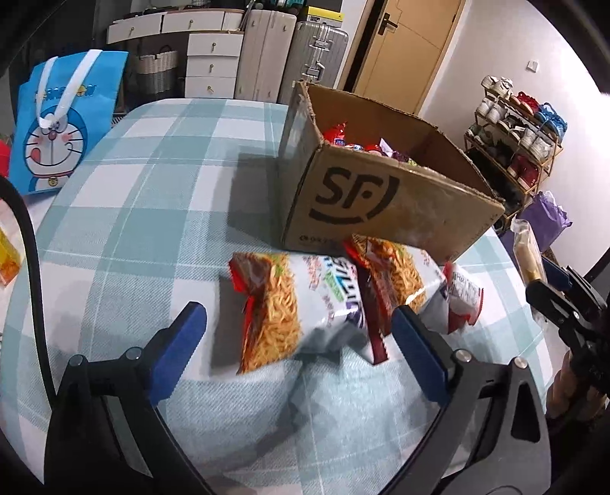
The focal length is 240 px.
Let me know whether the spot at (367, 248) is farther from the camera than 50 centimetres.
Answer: No
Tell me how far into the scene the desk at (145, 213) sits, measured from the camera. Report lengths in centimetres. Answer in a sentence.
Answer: In camera coordinates, the desk at (145, 213) has a depth of 23.6 centimetres.
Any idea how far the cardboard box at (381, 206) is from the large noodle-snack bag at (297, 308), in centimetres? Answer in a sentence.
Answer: In the real scene, the cardboard box at (381, 206) and the large noodle-snack bag at (297, 308) are separated by 11.6 centimetres, point to point.
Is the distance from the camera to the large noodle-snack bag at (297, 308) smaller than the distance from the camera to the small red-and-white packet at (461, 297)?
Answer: Yes
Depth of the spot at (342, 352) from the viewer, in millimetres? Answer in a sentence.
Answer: The camera sees the spot at (342, 352) at a depth of 193 millimetres.
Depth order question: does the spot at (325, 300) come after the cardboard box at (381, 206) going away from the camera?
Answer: No
